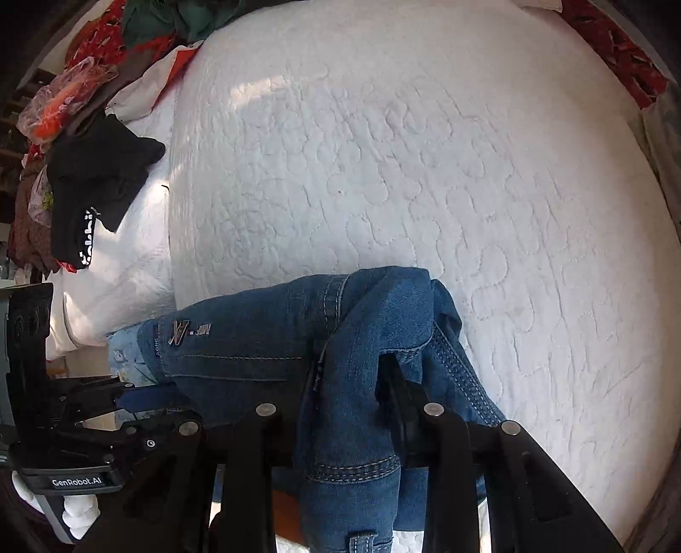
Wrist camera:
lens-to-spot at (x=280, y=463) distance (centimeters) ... 6.7
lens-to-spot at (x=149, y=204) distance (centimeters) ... 29.1
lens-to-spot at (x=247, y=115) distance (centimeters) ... 20.3
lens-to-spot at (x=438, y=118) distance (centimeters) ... 16.1
